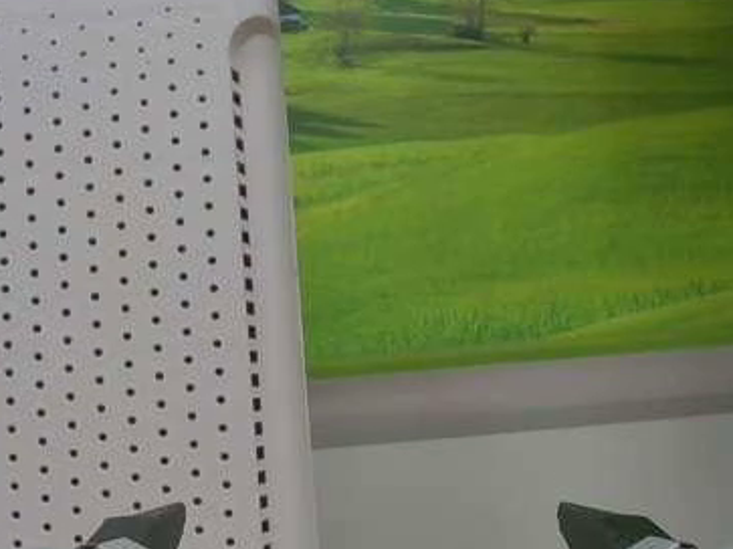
Question: Guess how far the spot at x=194, y=87 is from the lens.
A) 94.6 centimeters
B) 47.9 centimeters
C) 24.3 centimeters
D) 186.9 centimeters
Answer: B

Question: I'm trying to figure out if the spot at x=110, y=315 or the spot at x=376, y=103 is closer to the camera. Which?
A) the spot at x=110, y=315
B) the spot at x=376, y=103
Answer: A

Question: What's the z-distance of the spot at x=717, y=527 from the camera?
A) 98.3 centimeters
B) 212.3 centimeters
Answer: A

Question: Distance, the spot at x=103, y=295 to the spot at x=110, y=315?
Answer: 1.2 centimeters

Question: Estimate how far from the lens the spot at x=103, y=295 is.
A) 45.4 centimeters
B) 24.1 centimeters
Answer: A

Question: Determine whether the spot at x=699, y=273 is located at a distance greater than 50 centimeters from the camera.
A) Yes
B) No
Answer: A

